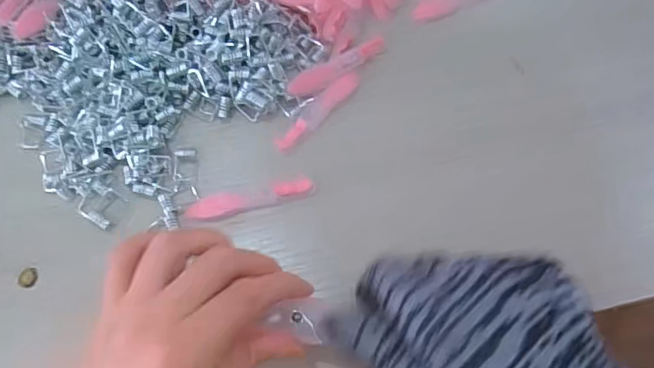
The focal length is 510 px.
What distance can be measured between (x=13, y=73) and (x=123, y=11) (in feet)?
0.286

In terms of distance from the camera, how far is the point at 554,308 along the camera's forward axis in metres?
0.218

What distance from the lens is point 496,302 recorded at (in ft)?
0.693

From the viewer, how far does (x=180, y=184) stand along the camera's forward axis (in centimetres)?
32.0

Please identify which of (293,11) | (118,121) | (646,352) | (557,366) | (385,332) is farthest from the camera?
(646,352)

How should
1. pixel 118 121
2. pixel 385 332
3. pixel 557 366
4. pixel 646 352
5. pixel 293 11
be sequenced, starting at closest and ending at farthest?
pixel 557 366, pixel 385 332, pixel 118 121, pixel 293 11, pixel 646 352

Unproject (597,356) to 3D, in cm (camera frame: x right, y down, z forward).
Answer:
(11.2, 7.2, 21.1)

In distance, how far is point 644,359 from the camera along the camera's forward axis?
0.962 metres

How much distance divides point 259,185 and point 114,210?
9.0cm

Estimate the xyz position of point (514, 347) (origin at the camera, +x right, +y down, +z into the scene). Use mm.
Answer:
(76, 66, 206)

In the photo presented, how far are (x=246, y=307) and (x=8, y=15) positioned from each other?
27.4 centimetres

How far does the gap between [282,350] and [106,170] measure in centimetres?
16.3

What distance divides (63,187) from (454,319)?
247 mm

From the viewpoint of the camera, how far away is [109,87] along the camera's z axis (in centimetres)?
33.1

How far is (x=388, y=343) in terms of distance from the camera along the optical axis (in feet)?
0.738

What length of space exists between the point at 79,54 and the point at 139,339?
0.213 meters

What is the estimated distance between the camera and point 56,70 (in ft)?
1.113

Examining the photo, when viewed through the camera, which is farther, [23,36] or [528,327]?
[23,36]

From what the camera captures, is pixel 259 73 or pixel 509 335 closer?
pixel 509 335

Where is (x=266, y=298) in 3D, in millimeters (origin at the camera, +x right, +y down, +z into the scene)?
(-28, 53, 234)

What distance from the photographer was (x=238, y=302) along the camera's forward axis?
22.5 cm

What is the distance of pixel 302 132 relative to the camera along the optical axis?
0.328 metres

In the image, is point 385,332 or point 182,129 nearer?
point 385,332
